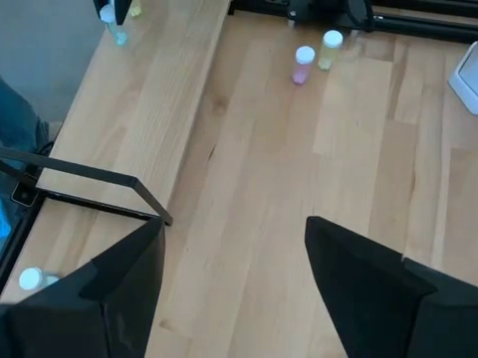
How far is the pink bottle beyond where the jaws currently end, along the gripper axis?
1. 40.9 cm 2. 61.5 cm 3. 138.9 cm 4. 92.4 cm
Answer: 1.
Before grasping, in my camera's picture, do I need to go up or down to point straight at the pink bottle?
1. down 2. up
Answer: 2.
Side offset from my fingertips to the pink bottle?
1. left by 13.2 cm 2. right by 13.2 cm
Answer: 2.
